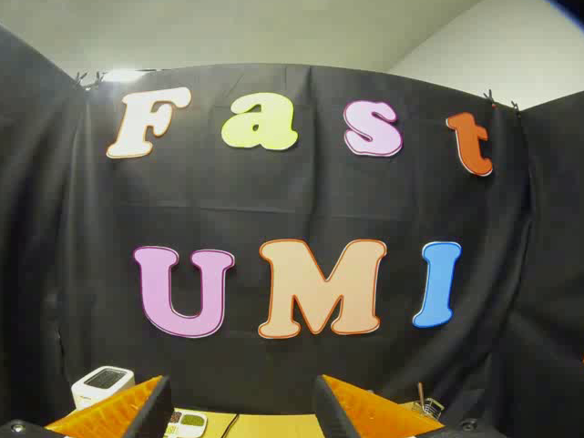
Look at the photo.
Q: is the camera less than 0.2 metres away from pixel (87, 398)
A: No.
Q: Of the two, pixel (218, 330) and pixel (162, 116), which is closest to the camera?
A: Pixel (218, 330).
Q: Camera-to-pixel (55, 252) range?
A: About 0.703 metres.
Q: distance camera pixel (450, 418)
A: About 0.653 metres.
Q: I want to know how far pixel (42, 268) is from the camera.
A: About 0.648 metres.
Q: How far apart, point to point, are pixel (55, 252) and pixel (162, 116)?
A: About 0.617 metres.
Q: Where along the depth axis is pixel (364, 340), counting from the camera?
A: About 0.741 metres.
Q: Can you measure pixel (87, 398) to pixel (450, 418)?
A: About 1.106 metres.
